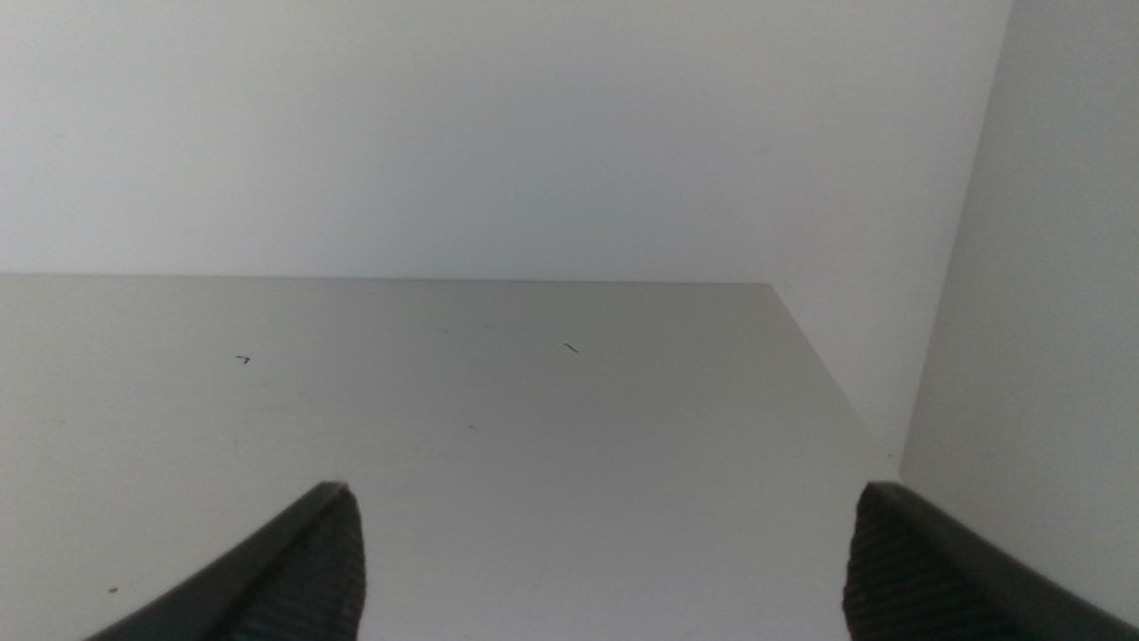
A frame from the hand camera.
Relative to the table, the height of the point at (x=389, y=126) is 5 in.
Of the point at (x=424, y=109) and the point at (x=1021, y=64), the point at (x=424, y=109) is lower.
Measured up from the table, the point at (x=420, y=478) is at 0 in.
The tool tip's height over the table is 7 in.
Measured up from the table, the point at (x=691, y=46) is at 7 in.
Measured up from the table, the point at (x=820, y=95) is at 6 in.
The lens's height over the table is 10 in.
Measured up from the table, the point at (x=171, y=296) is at 0 in.
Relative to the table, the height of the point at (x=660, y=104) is 6 in.
